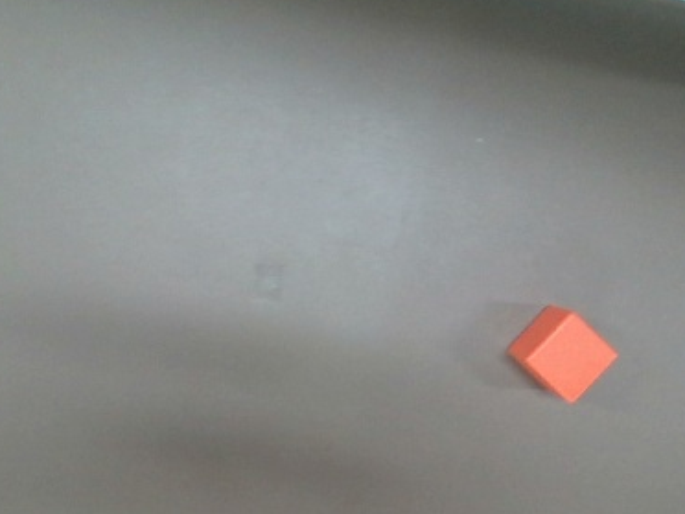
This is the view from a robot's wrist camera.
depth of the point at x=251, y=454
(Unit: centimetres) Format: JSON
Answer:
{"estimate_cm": 55.7}
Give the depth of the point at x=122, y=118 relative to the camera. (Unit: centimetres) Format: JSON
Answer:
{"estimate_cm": 54.3}
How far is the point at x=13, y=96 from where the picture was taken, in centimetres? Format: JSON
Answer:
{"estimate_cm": 53.7}
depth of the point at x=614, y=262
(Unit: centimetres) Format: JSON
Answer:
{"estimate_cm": 57.5}
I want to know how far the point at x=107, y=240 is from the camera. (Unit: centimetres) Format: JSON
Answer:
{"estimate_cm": 54.5}
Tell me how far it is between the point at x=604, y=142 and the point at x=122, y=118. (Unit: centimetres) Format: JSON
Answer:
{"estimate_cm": 36.9}
